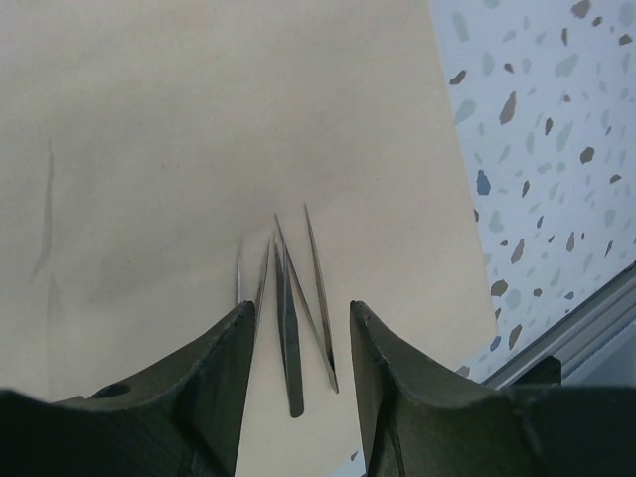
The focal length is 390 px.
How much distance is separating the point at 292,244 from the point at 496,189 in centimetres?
16.5

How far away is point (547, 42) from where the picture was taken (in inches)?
10.38

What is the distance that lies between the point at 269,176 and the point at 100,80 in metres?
0.08

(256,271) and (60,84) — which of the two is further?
(256,271)

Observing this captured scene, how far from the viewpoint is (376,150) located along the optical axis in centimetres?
22.4

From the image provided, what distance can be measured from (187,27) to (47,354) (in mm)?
158

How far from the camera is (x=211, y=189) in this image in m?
0.19

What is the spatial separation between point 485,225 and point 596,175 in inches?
5.47

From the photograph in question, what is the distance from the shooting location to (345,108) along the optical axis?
206mm

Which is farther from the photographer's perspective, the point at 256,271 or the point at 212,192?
the point at 256,271

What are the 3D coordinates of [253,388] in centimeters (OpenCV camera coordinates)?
(-4.3, 8.9, 23.5)

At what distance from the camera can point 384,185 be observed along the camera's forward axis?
234 mm

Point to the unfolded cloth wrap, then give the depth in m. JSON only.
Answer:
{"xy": [149, 149], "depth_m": 0.168}

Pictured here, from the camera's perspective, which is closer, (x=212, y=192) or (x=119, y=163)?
(x=119, y=163)

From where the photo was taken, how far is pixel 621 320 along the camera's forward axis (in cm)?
45.2

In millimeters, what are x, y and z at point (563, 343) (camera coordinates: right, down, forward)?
(253, 107, 404)

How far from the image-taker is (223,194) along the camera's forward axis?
0.622ft

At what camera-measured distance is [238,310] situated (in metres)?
0.13
